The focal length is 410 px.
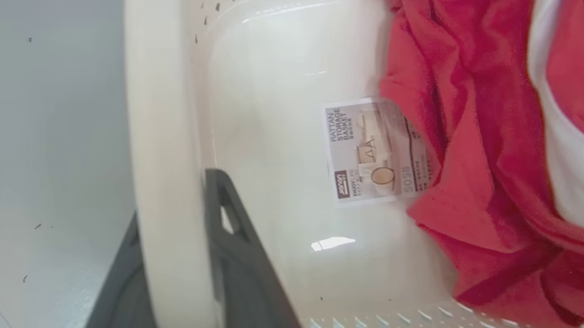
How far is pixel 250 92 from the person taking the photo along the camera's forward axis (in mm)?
214

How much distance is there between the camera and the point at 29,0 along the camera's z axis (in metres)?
0.178

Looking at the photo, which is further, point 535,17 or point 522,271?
point 522,271

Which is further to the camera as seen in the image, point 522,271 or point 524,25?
point 522,271

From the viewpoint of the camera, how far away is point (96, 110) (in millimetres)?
194

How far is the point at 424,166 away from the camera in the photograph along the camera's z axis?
241mm

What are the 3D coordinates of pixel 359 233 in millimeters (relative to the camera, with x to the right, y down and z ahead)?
(34, 37, 236)

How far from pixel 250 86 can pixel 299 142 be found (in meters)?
0.040

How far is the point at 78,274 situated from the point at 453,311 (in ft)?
0.629

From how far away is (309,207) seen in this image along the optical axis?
227 millimetres

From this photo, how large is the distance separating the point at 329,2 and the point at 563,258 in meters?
0.164

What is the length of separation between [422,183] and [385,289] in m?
0.060

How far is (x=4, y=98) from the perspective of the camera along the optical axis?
17.8cm

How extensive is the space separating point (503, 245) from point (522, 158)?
0.039m

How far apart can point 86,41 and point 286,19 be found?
0.108 meters

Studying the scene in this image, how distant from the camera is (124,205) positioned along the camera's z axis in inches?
7.94

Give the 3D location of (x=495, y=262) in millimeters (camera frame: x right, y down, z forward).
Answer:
(94, 46, 223)

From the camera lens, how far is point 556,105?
17.7 cm

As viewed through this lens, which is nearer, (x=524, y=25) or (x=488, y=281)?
(x=524, y=25)

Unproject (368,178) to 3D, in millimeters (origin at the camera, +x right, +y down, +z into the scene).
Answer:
(39, 7, 236)

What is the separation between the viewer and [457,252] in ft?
0.724
